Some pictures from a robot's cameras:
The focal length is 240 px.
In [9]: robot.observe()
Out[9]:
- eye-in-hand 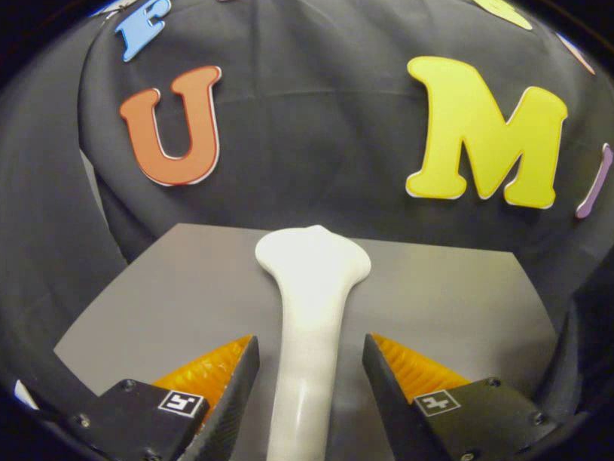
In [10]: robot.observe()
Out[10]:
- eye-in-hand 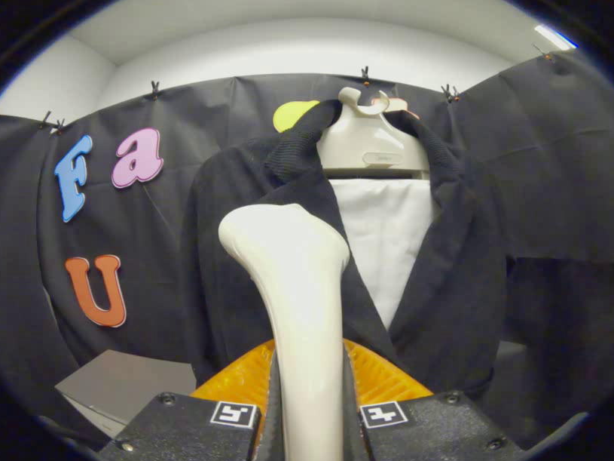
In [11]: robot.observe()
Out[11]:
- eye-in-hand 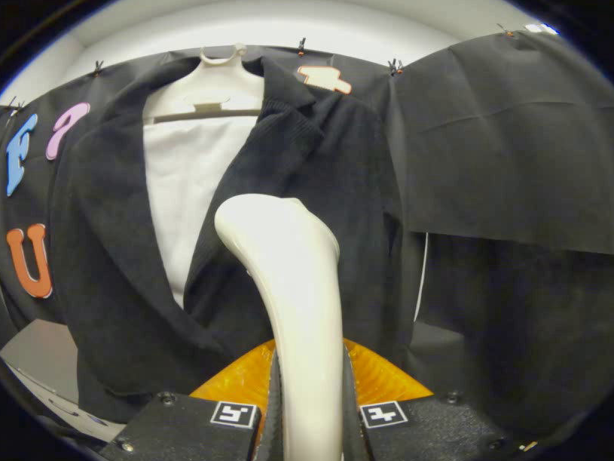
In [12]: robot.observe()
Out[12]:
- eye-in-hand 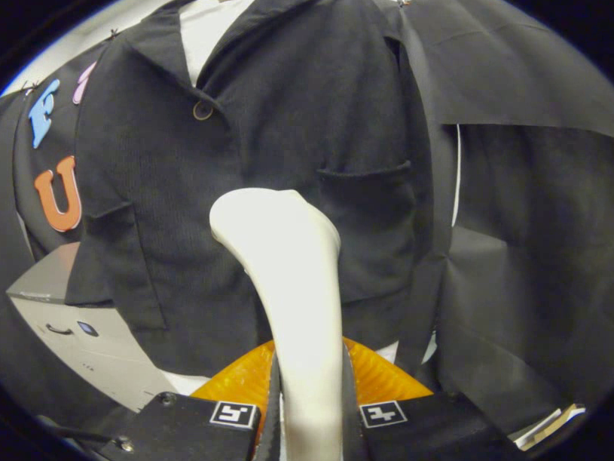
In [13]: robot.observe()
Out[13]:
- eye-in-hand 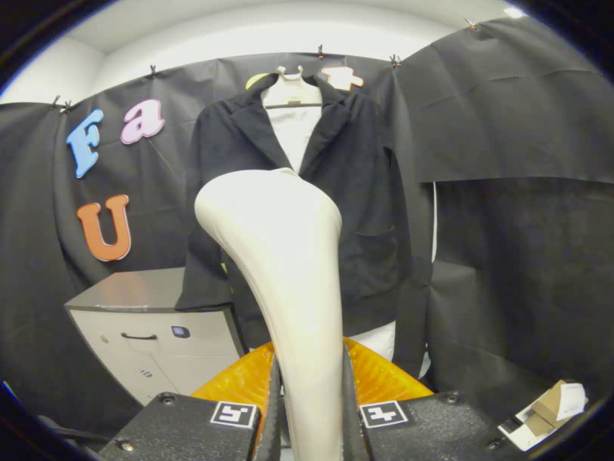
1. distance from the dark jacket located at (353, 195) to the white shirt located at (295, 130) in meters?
0.191
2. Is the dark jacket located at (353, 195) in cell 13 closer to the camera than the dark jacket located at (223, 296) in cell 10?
No.
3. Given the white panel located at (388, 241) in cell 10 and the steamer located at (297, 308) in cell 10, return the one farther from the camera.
white panel
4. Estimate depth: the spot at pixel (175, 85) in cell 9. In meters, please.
0.331
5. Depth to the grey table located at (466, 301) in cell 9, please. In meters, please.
0.170
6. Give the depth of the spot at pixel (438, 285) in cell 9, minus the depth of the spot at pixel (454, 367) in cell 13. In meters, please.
-0.611
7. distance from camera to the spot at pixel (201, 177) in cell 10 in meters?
0.245
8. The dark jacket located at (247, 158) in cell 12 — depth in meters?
0.196
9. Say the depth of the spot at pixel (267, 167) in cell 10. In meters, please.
0.228
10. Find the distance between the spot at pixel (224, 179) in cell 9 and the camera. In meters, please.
0.452
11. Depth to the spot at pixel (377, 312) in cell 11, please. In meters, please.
0.223
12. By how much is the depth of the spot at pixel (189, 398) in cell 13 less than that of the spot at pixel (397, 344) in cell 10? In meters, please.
0.144
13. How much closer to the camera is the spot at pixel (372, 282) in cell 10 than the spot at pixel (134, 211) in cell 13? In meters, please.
0.565
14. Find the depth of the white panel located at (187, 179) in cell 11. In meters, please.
0.184
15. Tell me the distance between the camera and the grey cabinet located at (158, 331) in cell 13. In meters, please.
0.436
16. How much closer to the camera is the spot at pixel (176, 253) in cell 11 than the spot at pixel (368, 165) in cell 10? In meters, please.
0.077
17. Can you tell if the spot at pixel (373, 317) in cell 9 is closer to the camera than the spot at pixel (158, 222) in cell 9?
Yes.
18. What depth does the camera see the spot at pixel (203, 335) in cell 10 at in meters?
0.241
